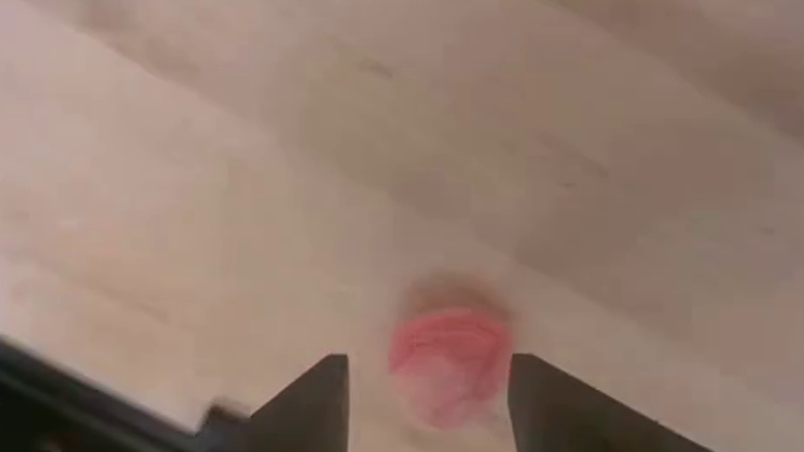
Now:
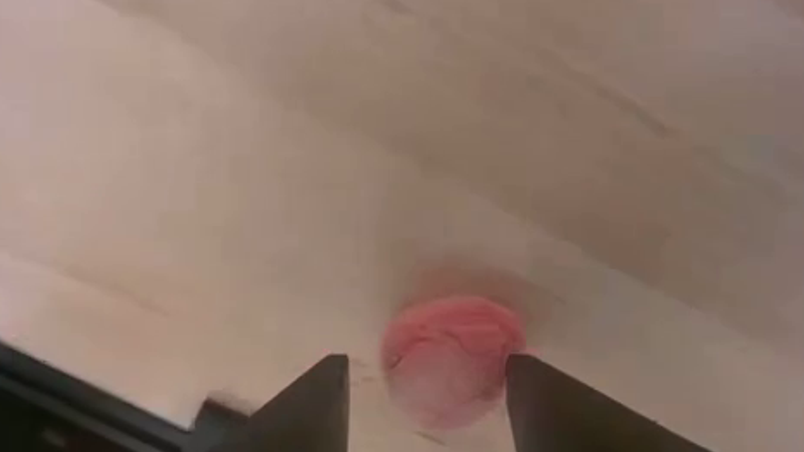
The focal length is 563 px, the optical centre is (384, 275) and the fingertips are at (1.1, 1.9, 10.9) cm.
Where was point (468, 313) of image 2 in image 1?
[458, 324]
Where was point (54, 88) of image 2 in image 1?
[87, 129]
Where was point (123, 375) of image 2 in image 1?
[133, 381]
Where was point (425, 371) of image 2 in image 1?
[416, 375]
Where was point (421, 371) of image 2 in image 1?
[413, 375]
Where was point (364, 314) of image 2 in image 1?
[363, 325]
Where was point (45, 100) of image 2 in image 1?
[78, 139]
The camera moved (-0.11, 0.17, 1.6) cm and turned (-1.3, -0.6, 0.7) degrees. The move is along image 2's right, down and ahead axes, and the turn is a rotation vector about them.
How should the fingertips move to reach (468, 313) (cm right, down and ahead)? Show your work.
In image 1: (458, 324)
Lens distortion: small, but there's too little parallax to triangulate reliably
Depth by eye: about 11.8 cm
Right of the camera = (x - centre x) * depth / focal length = (468 - 384) * 11.8 / 563 = 1.8 cm
Down from the camera = (y - centre y) * depth / focal length = (313 - 275) * 11.8 / 563 = 0.8 cm
From the fingertips = (right, down, depth) - fingertips = (1.8, 0.8, 11.8) - (1.1, 1.9, 10.9) = (0.7, -1.1, 0.9) cm
If I closed now, would that point be between the fingertips? maybe
